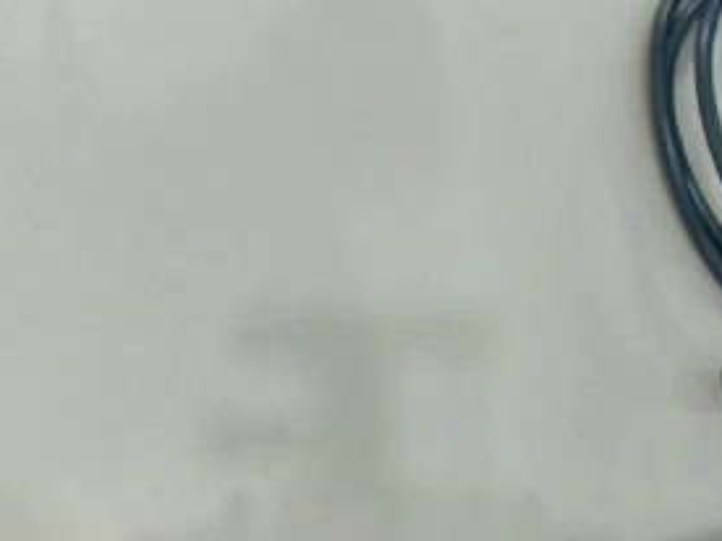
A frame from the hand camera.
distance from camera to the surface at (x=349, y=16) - 13.0 inches
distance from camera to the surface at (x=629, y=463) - 12.6 inches
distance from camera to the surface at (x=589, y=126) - 13.1 inches
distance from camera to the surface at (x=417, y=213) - 12.8 inches
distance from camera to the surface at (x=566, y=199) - 13.0 inches
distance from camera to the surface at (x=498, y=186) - 12.9 inches
